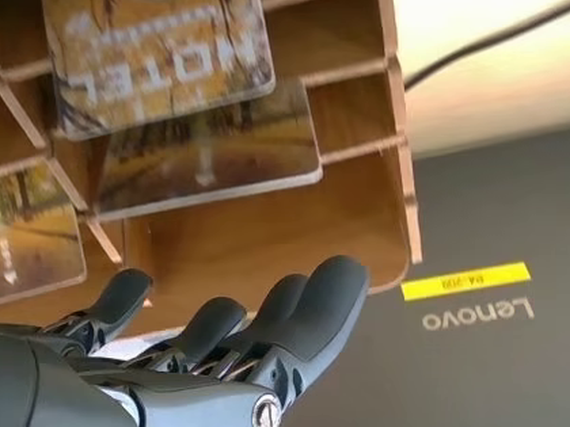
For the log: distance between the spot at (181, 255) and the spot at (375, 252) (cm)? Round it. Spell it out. eight centimetres
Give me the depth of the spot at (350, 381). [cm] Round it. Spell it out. thirty-four centimetres
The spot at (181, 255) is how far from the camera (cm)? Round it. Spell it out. twenty-four centimetres
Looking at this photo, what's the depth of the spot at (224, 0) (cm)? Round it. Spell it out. fourteen centimetres
